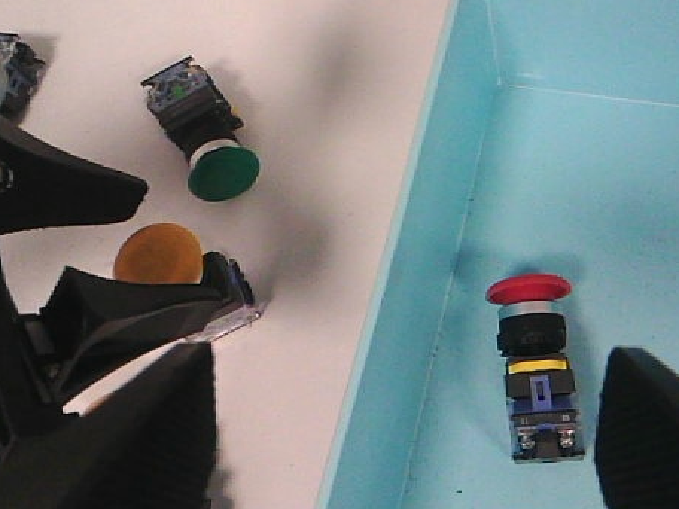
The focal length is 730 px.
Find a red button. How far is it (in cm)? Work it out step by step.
Pixel: (535, 286)
Edge pixels: (486, 292), (569, 284)
Size in the image = sqrt((569 - 486)^2 + (292 - 284)^2) = 83 px
Physical size: about 3.8 cm
Distance = focal length * physical size / size in the image = 730 * 3.8 / 83 = 33.4 cm
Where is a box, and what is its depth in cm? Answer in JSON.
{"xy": [657, 133], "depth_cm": 38.0}
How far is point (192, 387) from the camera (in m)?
0.102
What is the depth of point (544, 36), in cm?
35.7
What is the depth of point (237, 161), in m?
0.389
